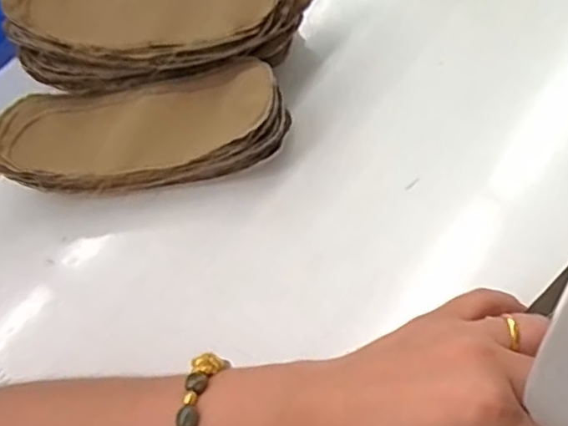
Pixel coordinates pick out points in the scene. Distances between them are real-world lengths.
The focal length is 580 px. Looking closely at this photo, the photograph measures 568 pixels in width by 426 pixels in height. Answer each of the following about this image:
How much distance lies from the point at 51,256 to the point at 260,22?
0.691 feet

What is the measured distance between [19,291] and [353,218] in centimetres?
22.5

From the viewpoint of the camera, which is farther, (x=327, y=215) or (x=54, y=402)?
(x=327, y=215)

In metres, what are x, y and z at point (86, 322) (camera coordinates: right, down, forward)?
(-0.120, 0.070, 0.384)

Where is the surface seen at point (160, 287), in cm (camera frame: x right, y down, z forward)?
(-7.5, 4.9, 38.1)

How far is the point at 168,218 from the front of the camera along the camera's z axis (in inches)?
16.19

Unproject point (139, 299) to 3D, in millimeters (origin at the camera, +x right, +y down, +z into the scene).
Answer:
(-88, 56, 379)

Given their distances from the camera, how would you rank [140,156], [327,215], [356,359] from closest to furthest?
[356,359] < [327,215] < [140,156]

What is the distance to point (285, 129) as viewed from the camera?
41.8 centimetres

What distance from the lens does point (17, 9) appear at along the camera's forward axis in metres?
0.458

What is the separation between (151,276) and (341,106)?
0.184 meters

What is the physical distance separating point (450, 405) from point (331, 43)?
0.330 meters

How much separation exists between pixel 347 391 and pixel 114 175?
0.242 meters

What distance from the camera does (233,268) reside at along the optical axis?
0.379 meters

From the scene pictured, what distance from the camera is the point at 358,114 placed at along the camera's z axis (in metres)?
0.438

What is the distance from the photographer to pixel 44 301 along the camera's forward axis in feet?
1.323

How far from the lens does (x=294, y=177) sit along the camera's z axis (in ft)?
1.342

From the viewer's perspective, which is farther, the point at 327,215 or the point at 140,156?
the point at 140,156

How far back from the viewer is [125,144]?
0.428 metres

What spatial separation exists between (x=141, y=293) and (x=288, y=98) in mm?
177

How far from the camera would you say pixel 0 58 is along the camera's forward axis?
0.575 m

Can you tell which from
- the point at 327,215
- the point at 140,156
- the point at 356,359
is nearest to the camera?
the point at 356,359
